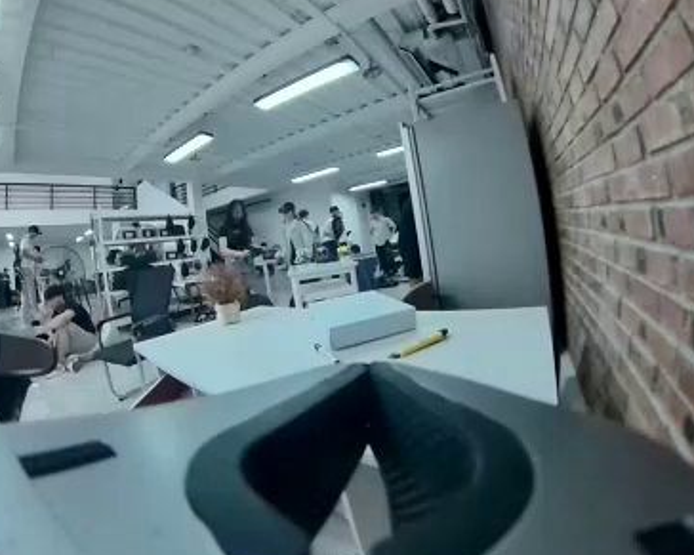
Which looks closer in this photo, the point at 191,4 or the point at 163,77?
the point at 191,4

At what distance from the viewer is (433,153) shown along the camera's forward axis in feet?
3.97

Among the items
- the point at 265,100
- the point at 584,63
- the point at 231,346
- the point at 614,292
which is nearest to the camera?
the point at 584,63

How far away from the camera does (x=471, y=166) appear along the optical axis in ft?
3.74

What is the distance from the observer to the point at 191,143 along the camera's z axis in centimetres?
343.9

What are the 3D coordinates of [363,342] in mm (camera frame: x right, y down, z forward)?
(41, 171, 765)

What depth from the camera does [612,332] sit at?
0.51 metres

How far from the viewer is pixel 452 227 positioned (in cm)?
124.5

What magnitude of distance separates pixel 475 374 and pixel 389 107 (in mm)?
4243

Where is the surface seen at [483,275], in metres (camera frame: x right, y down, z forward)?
(0.609, 0.006, 1.220)

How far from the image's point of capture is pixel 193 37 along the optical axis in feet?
6.12

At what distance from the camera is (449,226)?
4.106 ft

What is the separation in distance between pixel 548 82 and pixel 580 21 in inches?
17.55

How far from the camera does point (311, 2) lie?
168.8cm

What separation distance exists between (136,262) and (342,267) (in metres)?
3.80

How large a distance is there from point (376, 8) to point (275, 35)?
1.01 m

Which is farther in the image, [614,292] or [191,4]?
[191,4]

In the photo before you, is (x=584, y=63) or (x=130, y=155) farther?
(x=130, y=155)

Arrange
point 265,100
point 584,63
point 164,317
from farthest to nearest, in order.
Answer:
point 265,100, point 164,317, point 584,63

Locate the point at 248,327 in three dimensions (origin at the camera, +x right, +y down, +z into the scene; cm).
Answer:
(-37.4, 19.5, 110.4)

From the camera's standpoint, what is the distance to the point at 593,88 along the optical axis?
0.35 metres

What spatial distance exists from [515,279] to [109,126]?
482.2cm

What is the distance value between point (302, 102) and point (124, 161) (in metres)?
3.44
